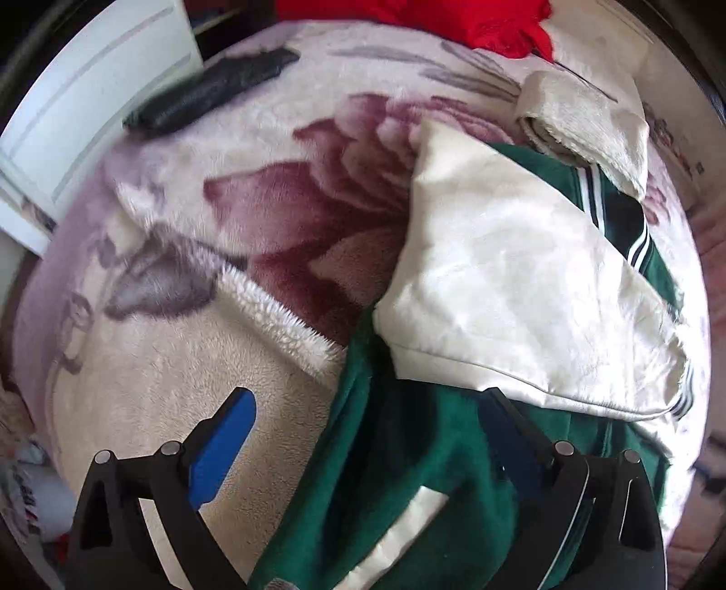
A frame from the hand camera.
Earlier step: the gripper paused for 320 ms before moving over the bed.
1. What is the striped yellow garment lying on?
The striped garment is green and white, not yellow, and it lies on a plush flowered blanket.
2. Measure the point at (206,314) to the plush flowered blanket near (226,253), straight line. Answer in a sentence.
The 3D distance between the point at (206,314) and the plush flowered blanket near (226,253) comes to 2 inches.
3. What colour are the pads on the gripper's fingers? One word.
Blue
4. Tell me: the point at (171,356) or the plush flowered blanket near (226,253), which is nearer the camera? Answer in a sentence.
Looking at the point at (171,356) and the plush flowered blanket near (226,253), what sits nearer the lens is the point at (171,356).
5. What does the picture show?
A two-fingered gripper is over a bed with a flowered plush blanket, on which lie a green and white garment and other cloth items.
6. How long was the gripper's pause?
320 ms
